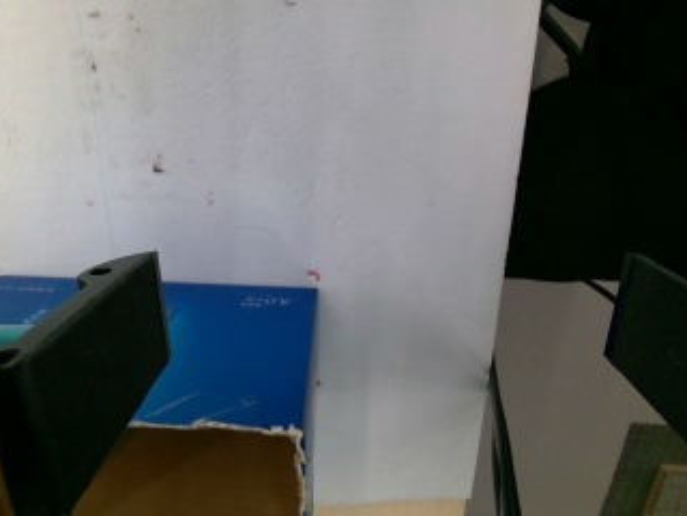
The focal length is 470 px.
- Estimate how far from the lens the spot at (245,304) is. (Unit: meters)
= 0.323
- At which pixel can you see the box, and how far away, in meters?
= (237,347), 0.269 metres
